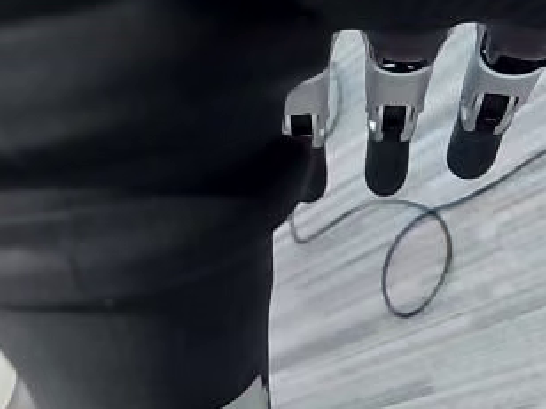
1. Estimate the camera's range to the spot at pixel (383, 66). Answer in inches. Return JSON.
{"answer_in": 5.7}
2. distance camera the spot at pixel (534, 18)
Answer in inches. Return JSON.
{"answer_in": 3.6}
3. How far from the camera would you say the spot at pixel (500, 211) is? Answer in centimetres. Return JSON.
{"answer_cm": 72.7}
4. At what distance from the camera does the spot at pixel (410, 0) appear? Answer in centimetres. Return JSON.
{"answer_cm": 7.9}
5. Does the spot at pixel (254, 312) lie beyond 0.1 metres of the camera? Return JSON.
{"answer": false}
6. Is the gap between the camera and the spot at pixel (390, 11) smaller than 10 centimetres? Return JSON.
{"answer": true}
